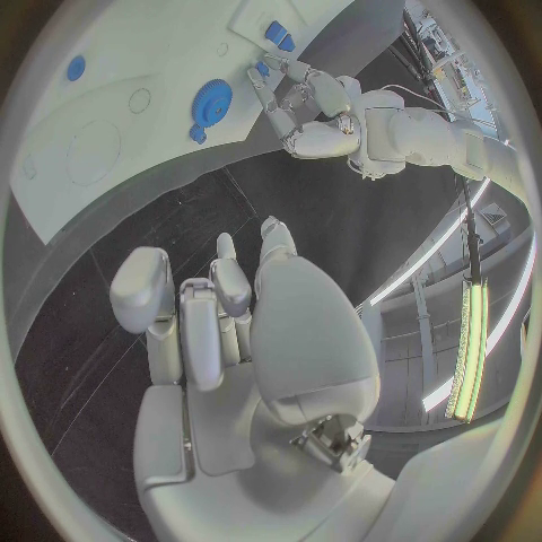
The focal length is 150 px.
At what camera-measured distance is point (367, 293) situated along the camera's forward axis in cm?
98.1

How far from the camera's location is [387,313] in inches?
93.06

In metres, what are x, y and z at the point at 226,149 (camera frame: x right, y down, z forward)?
(-0.086, -0.208, 0.283)

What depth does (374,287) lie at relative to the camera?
3.102 feet

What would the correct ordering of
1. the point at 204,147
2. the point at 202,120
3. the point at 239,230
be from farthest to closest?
the point at 239,230 > the point at 204,147 > the point at 202,120

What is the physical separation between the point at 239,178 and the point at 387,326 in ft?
10.326

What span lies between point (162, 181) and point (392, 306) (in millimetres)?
3308

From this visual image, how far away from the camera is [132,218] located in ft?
1.695

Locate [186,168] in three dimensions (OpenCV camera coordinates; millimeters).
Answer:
(-145, -148, 232)

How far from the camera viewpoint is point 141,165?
0.142 metres

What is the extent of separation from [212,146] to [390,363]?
3.220 meters

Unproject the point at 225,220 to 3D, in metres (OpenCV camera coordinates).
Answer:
(-0.223, -0.214, 0.792)

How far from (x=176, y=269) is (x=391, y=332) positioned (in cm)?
326.8

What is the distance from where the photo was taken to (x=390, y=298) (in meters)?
2.338

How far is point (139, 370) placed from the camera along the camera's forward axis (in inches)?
17.34

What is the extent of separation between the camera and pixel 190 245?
67.6 cm

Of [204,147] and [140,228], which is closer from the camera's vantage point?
[204,147]

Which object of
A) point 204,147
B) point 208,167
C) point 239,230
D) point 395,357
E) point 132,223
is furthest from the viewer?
point 395,357

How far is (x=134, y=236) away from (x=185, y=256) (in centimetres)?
25.8

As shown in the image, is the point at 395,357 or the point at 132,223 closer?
the point at 132,223

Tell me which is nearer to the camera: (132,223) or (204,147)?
(204,147)

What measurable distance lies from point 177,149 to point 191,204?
0.579 meters

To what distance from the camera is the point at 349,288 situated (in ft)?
3.259
